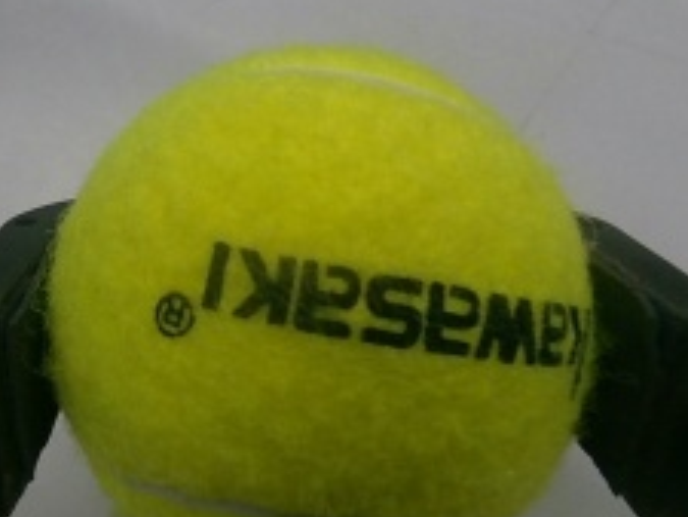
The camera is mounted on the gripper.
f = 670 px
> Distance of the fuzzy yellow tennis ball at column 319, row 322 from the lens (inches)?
The distance from the camera to the fuzzy yellow tennis ball at column 319, row 322 is 2.0 in.
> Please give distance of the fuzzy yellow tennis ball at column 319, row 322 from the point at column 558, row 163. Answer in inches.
Straight-line distance, the fuzzy yellow tennis ball at column 319, row 322 to the point at column 558, row 163: 6.3 in.
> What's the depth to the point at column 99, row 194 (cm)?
Relative to the camera, the point at column 99, row 194 sits at a depth of 5.7 cm.
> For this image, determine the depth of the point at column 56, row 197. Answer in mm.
The camera sees the point at column 56, row 197 at a depth of 166 mm.
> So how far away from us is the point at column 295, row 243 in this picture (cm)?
The z-distance from the camera to the point at column 295, row 243 is 5.1 cm.
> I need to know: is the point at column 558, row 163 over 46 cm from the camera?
No
